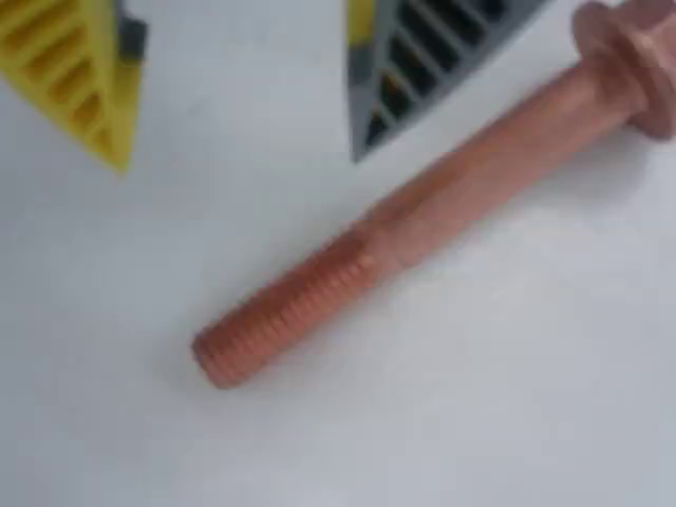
What distance is the spot at (74,418) from the camera at? Answer: The spot at (74,418) sits about 164 millimetres away.
What depth would a depth sensor at the camera report for the spot at (42,428)? Answer: That's 163 millimetres.
What's the z-distance of the spot at (58,419) from the camera? Answer: Close to 163 millimetres.
How far from the camera would you say the spot at (597,85) is? Answer: It's roughly 146 millimetres from the lens.
